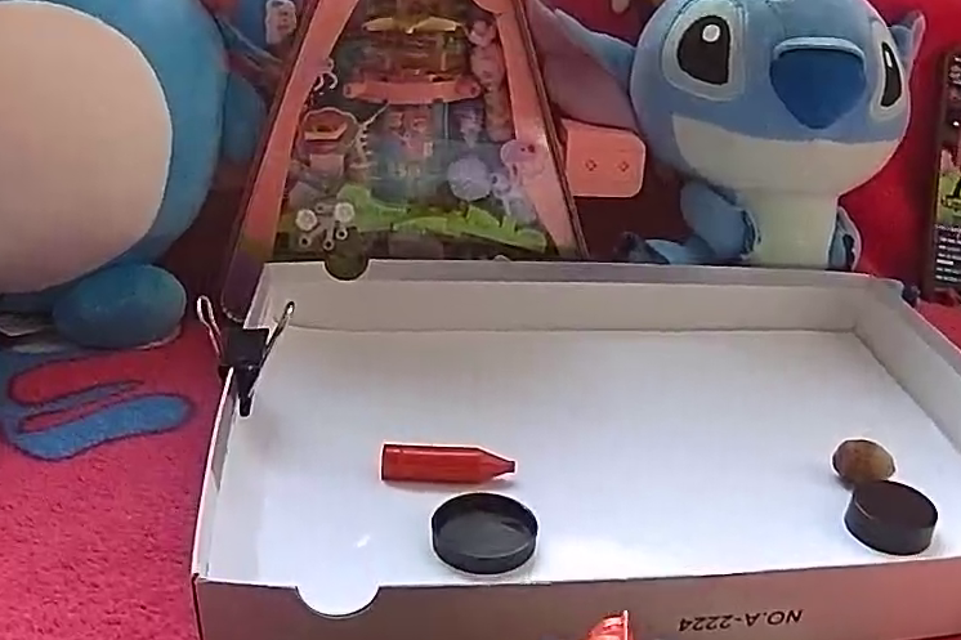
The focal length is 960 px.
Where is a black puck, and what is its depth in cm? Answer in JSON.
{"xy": [478, 531], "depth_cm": 29.9}
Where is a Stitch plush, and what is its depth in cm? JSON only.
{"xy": [764, 83], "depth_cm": 41.5}
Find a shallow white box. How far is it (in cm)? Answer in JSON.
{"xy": [671, 415], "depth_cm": 38.9}
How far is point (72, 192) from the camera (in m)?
0.34
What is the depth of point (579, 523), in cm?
32.0
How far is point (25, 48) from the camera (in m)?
0.30
